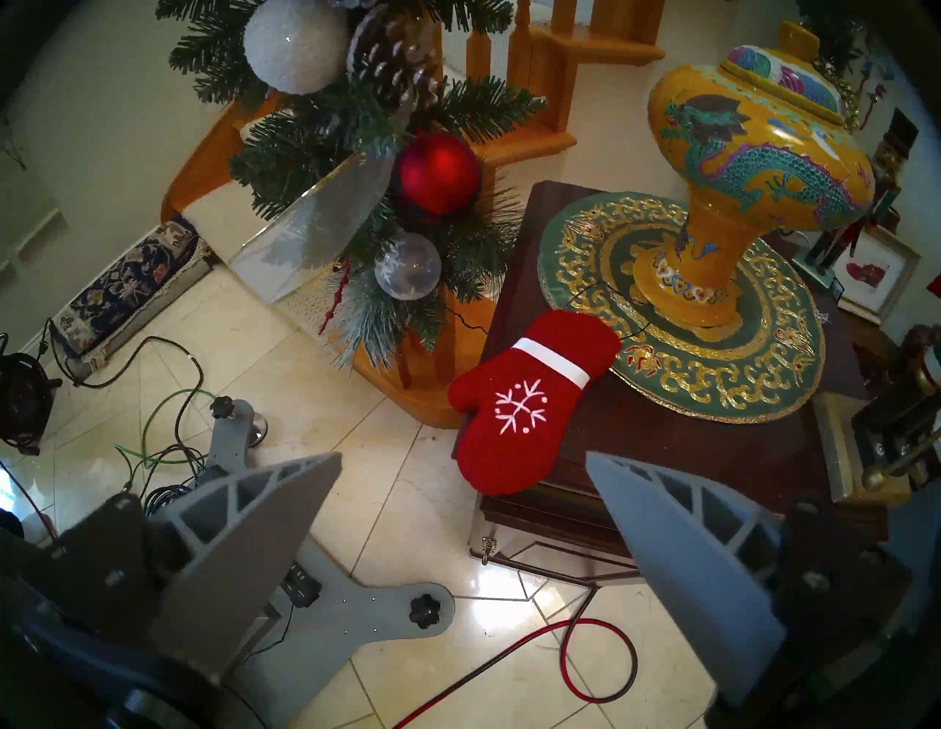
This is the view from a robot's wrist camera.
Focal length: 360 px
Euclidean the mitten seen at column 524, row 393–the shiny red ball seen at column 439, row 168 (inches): 8
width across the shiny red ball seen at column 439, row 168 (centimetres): 7
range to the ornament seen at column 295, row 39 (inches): 7
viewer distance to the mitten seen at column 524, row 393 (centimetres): 21
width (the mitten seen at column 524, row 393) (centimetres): 6
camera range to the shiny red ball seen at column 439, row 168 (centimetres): 28
